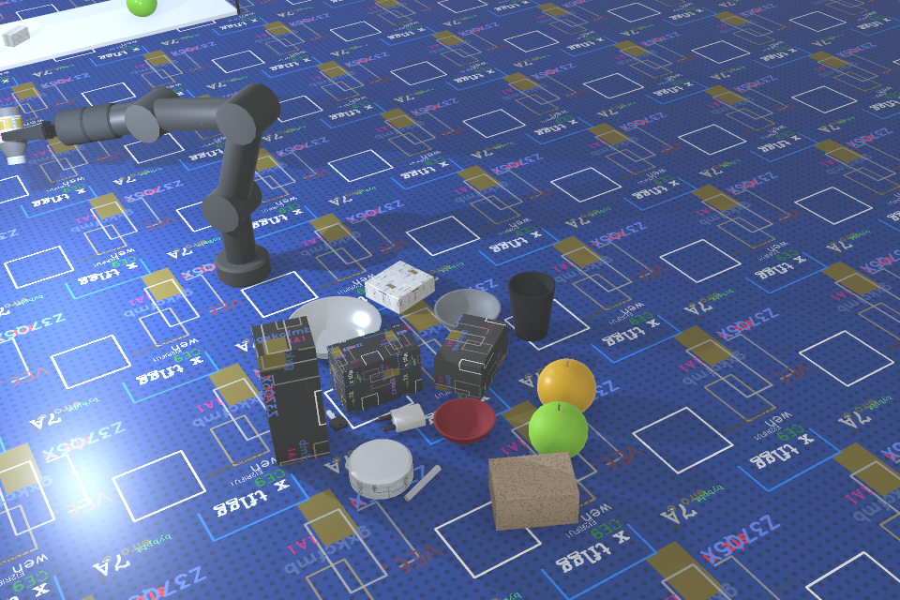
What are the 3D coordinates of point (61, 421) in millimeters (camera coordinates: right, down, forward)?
(-560, 175, 1560)

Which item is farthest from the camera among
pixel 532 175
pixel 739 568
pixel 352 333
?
pixel 532 175

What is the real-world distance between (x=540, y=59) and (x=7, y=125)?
1219mm

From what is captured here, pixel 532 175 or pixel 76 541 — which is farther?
pixel 532 175

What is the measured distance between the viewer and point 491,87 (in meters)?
2.427

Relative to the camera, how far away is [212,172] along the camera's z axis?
215.2 cm

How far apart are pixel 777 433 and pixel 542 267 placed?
515 mm

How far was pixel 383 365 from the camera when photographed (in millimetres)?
1526

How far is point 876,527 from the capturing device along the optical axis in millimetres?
1340

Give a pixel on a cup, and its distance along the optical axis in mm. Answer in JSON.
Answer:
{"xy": [532, 304], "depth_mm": 1617}

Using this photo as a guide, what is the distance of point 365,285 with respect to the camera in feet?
5.805

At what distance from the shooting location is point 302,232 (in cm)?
195.7

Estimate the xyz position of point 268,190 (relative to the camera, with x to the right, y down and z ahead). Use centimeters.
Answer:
(-34.9, -21.0, 208.5)

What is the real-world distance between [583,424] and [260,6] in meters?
1.883

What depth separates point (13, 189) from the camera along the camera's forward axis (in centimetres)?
212.7

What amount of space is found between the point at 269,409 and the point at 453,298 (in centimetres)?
43.4

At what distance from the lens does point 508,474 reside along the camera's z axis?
136.3cm

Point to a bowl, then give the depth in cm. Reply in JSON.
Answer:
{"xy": [467, 305], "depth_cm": 174.1}

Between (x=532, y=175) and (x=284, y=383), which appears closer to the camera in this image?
(x=284, y=383)
